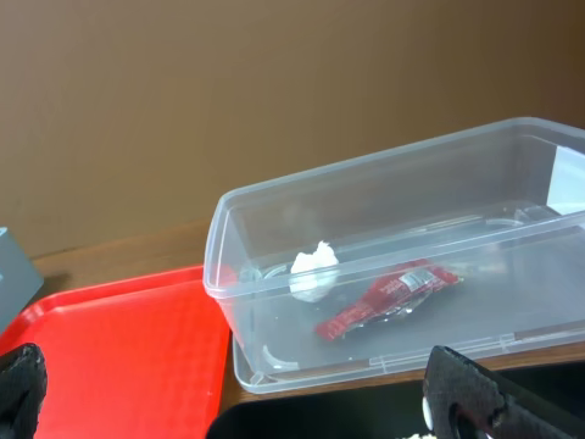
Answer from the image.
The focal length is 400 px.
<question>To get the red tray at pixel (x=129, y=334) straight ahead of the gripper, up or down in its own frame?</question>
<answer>Down</answer>
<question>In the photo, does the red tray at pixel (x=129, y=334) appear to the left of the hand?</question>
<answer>Yes</answer>
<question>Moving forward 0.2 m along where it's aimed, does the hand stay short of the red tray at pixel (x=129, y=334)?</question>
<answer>Yes</answer>
